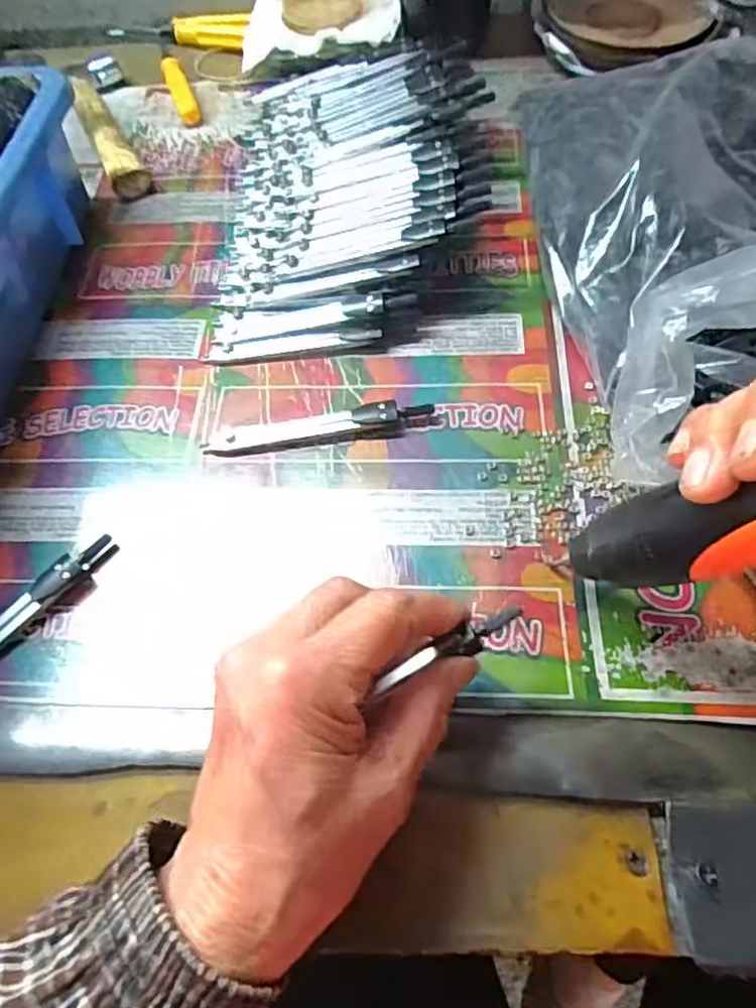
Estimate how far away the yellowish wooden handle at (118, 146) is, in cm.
46.2
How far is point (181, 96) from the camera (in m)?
0.487
